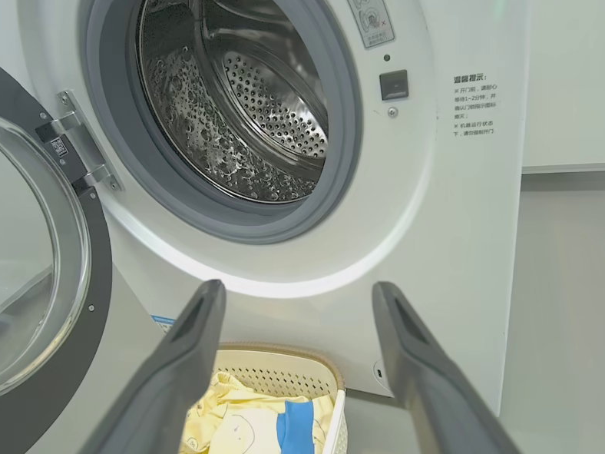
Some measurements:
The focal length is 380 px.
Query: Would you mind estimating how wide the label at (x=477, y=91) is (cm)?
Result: 2.8cm
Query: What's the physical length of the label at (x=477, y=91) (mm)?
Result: 42mm
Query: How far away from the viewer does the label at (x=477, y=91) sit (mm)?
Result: 255mm
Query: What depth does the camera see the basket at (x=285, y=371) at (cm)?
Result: 52.3cm
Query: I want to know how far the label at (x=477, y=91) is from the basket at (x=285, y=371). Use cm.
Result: 40.3cm
